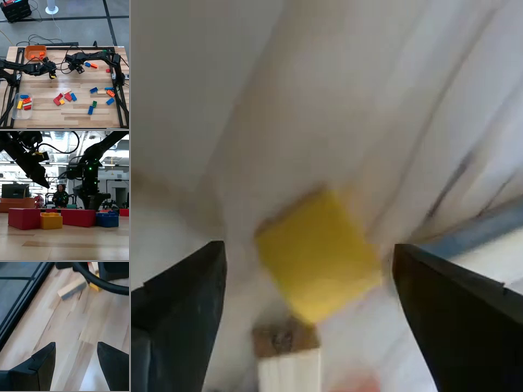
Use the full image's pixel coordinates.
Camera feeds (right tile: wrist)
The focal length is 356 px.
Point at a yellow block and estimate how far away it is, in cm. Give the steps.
Location: (316, 254)
Opposite edges: (287, 209), (348, 303)
Span in the image = √((348 - 287)² + (303 - 209)²) = 112 px
Actual span ≈ 3.4 cm
Depth = focal length × actual span / span in the image = 356 × 3.4 / 112 = 10.8 cm
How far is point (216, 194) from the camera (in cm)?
10.6
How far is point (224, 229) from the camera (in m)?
0.112
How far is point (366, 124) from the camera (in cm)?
10.6
